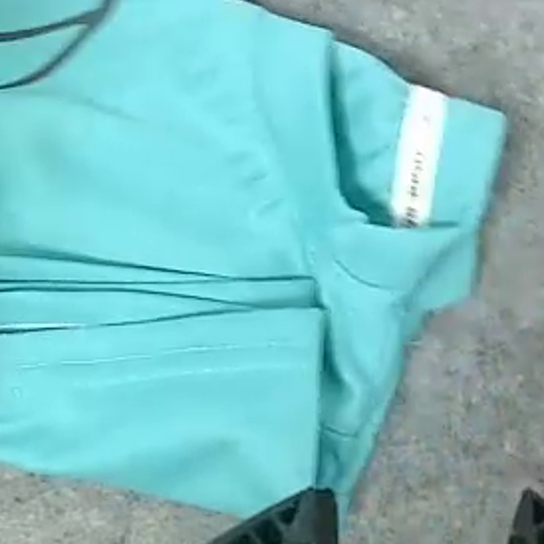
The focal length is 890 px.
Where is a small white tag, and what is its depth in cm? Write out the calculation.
Location: (425, 112)
Endpoints: (408, 227), (428, 90)
Span in pixels = √((428 - 408)² + (227 - 90)²) = 138 px
True span ≈ 3.9 cm
Distance = focal length · true span / span in pixels = 890 · 3.9 / 138 = 25.2 cm
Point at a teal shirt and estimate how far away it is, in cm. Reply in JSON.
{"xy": [90, 217], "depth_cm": 25.8}
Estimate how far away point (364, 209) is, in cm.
25.8
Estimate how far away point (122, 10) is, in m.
0.251
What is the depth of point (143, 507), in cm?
27.3
